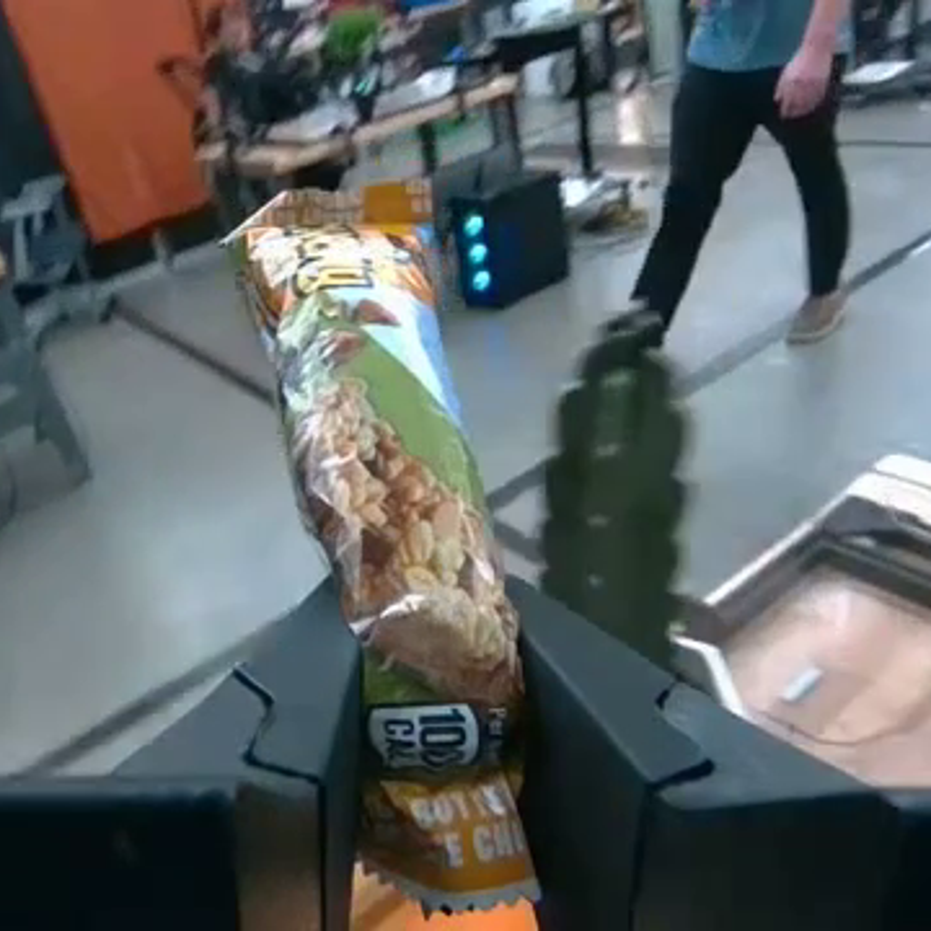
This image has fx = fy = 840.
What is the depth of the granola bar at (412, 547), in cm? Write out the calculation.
True size: about 1.9 cm
Edge pixels: (331, 565), (492, 531)
Apparent size = sqrt((492 - 331)^2 + (565 - 531)^2) = 165 px
Distance from the camera = focal length * true size / apparent size = 840 * 1.9 / 165 = 9.7 cm
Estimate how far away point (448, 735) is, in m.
0.087
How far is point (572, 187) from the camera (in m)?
4.179
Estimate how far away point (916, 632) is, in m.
0.629
